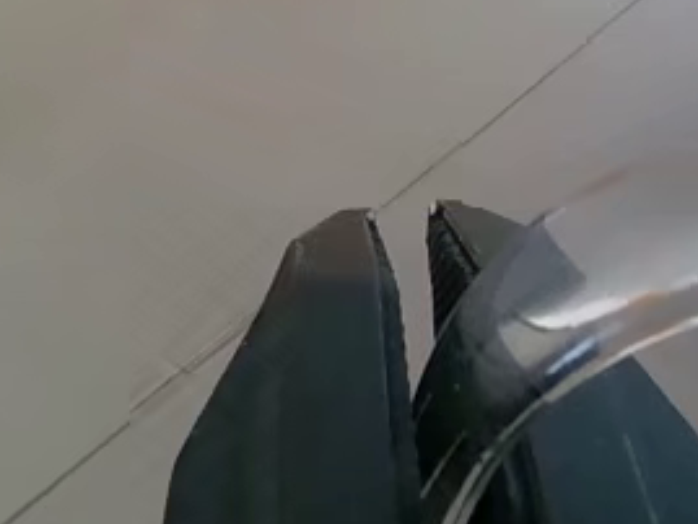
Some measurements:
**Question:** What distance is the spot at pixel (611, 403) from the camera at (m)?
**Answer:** 0.071 m

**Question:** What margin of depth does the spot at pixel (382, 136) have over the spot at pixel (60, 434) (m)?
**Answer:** 0.059 m

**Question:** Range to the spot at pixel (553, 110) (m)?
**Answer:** 0.242 m

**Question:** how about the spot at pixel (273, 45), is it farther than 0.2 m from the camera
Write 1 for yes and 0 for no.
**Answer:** 1

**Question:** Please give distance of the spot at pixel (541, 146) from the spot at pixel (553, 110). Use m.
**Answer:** 0.015 m

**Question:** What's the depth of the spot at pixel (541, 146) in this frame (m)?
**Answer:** 0.231 m

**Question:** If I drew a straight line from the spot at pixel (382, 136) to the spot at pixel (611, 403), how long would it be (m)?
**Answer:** 0.170 m

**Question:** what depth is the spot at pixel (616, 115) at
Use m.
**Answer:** 0.239 m

